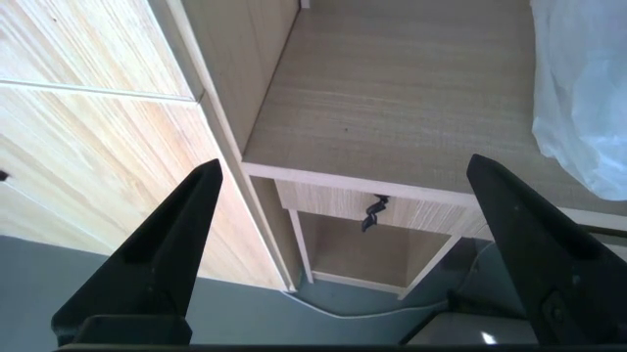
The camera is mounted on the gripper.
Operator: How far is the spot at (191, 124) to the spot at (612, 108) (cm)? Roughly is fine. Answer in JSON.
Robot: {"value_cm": 39}
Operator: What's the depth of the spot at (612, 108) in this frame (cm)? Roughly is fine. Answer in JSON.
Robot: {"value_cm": 28}
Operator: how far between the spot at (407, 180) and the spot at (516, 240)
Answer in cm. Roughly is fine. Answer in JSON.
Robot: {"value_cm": 27}
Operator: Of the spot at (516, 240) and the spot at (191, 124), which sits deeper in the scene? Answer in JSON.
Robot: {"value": "spot at (191, 124)"}
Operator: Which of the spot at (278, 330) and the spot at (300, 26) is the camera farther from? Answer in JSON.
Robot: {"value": "spot at (278, 330)"}
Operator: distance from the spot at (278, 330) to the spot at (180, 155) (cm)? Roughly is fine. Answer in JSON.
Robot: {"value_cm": 75}
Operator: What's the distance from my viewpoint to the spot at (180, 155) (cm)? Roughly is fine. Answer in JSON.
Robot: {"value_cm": 37}
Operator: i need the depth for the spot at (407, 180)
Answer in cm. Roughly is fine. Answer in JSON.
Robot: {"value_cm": 36}
